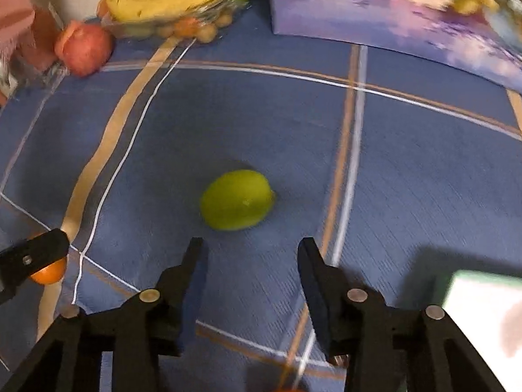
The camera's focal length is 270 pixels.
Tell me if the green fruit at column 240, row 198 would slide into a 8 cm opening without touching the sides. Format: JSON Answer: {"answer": true}
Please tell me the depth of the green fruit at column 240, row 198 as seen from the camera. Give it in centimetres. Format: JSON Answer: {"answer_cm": 15.9}
